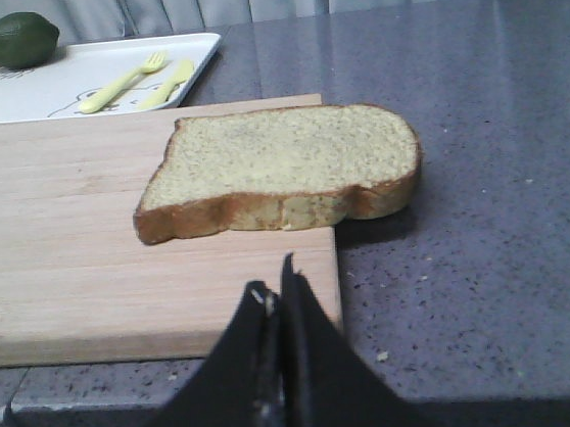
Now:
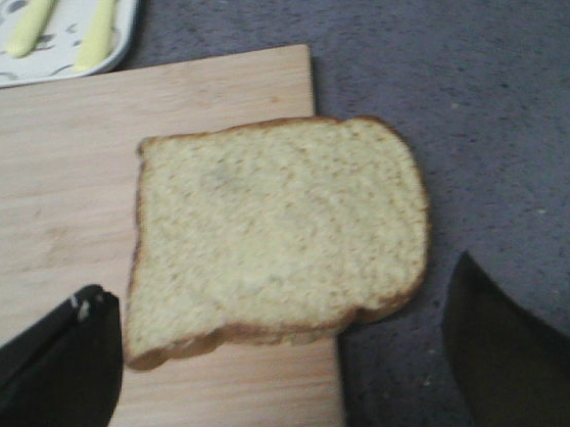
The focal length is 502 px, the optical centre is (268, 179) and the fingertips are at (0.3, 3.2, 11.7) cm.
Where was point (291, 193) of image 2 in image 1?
[299, 136]
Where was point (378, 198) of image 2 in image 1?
[374, 137]
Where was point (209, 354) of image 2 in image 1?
[214, 236]
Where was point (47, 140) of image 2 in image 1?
[99, 138]
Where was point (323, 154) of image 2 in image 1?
[328, 119]
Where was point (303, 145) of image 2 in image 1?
[312, 116]
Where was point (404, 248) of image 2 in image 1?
[396, 160]
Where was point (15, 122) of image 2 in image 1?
[76, 130]
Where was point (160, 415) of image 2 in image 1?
[159, 269]
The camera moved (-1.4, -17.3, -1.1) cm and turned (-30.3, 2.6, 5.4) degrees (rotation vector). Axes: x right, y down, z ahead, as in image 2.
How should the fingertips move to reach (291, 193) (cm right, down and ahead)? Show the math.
Same point in image 1: (299, 136)
Lens distortion: small
Without the rotation = (299, 136) rotated by (30.3, -2.6, -5.4) degrees = (260, -177)
Disparity in y = -177 - 193 = -370 px
Pixels from centre = -177 - 179 = -356 px
Depth = (focal length * move down - pixels from centre * move ahead) / disparity = (502 * (-17.3) - (-356) * (-1.1)) / (-370) = (-8684.6 - 391.6) / (-370) = -9076.2 / (-370) = 24.5 cm
Right of the camera = (x - centre x) * depth / focal length = (291 - 268) * 24.5 / 502 = 1.1 cm
Down from the camera = (y - centre y) * depth / focal length = (193 - 179) * 24.5 / 502 = 0.7 cm
Offset = (right, down, depth) - fingertips = (1.1, 0.7, 24.5) - (0.3, 3.2, 11.7) = (0.8, -2.5, 12.8) cm
Between the fingers? no
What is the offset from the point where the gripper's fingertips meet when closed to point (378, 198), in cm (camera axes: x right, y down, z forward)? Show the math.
Same point in image 1: (374, 137)
Lens distortion: small
Without the rotation = (374, 137) rotated by (30.3, -2.6, -5.4) degrees = (351, -183)
Disparity in y = -183 - 198 = -381 px
Pixels from centre = -183 - 179 = -362 px
Depth = (focal length * move down - pixels from centre * move ahead) / disparity = (502 * (-17.3) - (-362) * (-1.1)) / (-381) = (-8684.6 - 398.2) / (-381) = -9082.8 / (-381) = 23.8 cm
Right of the camera = (x - centre x) * depth / focal length = (378 - 268) * 23.8 / 502 = 5.2 cm
Down from the camera = (y - centre y) * depth / focal length = (198 - 179) * 23.8 / 502 = 0.9 cm
Offset = (right, down, depth) - fingertips = (5.2, 0.9, 23.8) - (0.3, 3.2, 11.7) = (4.9, -2.3, 12.1) cm
Between the fingers? no
